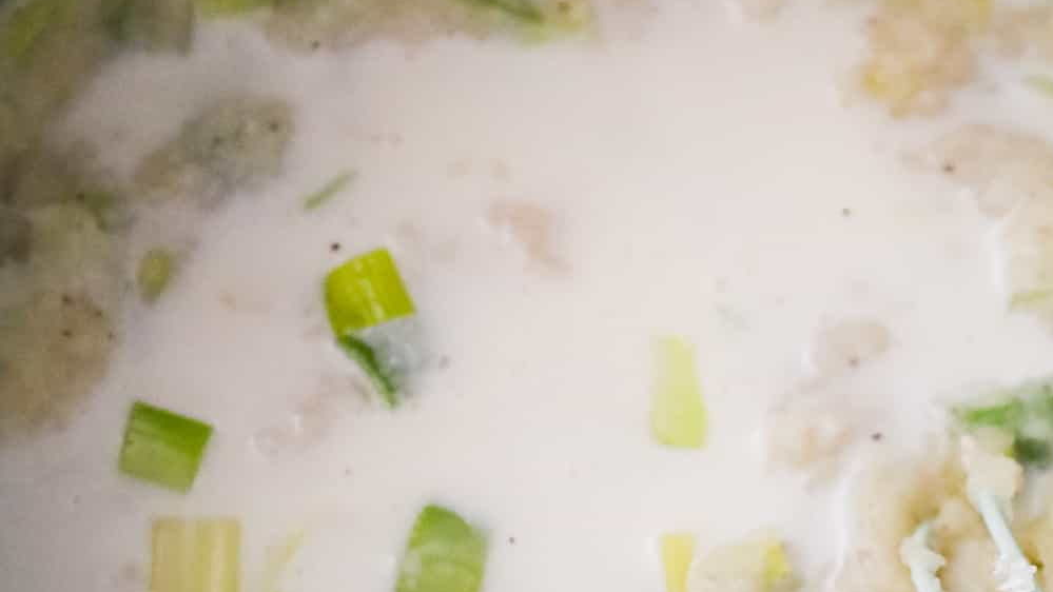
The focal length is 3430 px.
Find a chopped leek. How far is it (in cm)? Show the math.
Position in the image: (372, 318)
Endpoints: (358, 254), (391, 407)
Size in the image = sqrt((391 - 358)^2 + (407 - 254)^2) = 157 px
Actual size: about 2.2 cm
Distance = focal length * actual size / size in the image = 3430 * 2.2 / 157 = 48.1 cm
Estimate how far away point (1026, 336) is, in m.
0.477
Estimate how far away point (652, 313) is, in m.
0.477
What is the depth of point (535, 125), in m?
0.486
